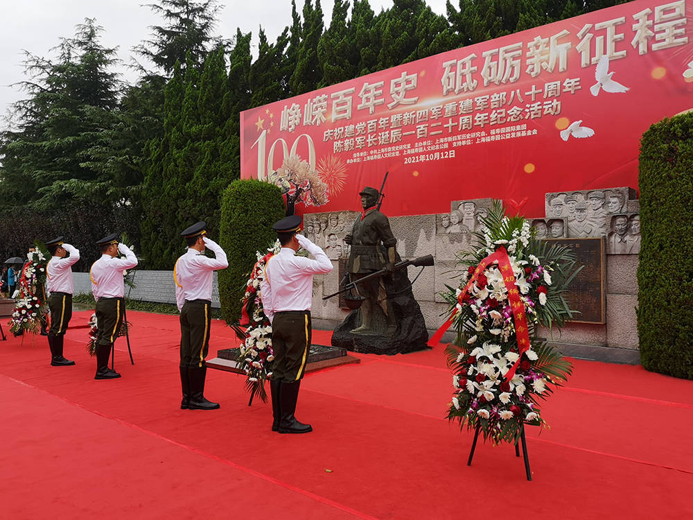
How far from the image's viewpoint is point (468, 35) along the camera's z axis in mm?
11531

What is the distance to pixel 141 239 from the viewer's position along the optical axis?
17.6 metres

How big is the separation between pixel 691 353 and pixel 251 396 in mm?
4903

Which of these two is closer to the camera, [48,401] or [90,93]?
[48,401]

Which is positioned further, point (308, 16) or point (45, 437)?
point (308, 16)

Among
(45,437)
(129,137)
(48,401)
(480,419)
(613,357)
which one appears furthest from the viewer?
(129,137)

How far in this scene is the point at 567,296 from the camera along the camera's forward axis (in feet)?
23.5

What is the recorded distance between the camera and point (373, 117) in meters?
10.6

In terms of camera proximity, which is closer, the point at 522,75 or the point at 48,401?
the point at 48,401

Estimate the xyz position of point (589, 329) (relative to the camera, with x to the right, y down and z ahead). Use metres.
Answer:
(3.38, 0.97, 7.07)

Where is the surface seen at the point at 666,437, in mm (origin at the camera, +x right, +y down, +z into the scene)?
(2488, 1383, 3949)

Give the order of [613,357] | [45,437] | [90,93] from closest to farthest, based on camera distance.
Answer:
1. [45,437]
2. [613,357]
3. [90,93]

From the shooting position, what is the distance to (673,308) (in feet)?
19.3

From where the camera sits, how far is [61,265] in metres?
7.09

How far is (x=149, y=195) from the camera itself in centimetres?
1673

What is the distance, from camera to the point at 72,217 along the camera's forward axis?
1902 cm

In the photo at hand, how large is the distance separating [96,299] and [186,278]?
2.30 metres

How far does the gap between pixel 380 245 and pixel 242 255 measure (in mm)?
4023

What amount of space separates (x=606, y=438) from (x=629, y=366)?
3.11 m

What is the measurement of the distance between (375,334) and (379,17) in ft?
29.7

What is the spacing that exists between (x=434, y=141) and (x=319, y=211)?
331 centimetres

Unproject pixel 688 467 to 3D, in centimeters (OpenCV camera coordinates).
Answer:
(226, 137, 335)

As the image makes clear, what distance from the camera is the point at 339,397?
5.24 meters
